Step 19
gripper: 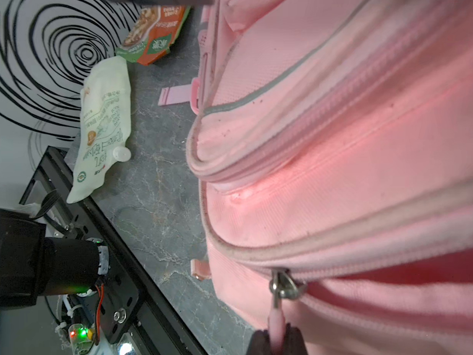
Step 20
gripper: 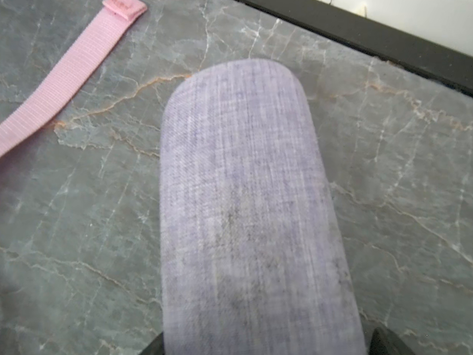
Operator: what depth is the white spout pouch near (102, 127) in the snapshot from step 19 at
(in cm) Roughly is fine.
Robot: The depth is 47 cm.
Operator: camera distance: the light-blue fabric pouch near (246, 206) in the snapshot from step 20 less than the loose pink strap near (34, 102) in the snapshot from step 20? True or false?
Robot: True
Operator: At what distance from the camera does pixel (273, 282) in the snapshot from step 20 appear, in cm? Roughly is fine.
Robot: Approximately 7 cm.
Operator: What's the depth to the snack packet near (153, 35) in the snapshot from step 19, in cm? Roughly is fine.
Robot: It's 43 cm away.
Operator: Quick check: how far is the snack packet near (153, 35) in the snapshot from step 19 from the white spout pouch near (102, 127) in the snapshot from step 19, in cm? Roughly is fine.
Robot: ~16 cm
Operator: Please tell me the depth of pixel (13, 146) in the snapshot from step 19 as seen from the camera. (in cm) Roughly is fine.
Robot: 55 cm, roughly.
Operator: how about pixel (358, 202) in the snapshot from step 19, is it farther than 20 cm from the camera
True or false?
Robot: False
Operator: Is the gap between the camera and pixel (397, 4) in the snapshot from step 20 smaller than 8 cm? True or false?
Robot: False
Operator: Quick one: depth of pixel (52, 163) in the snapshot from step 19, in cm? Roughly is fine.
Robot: I'd say 56 cm.
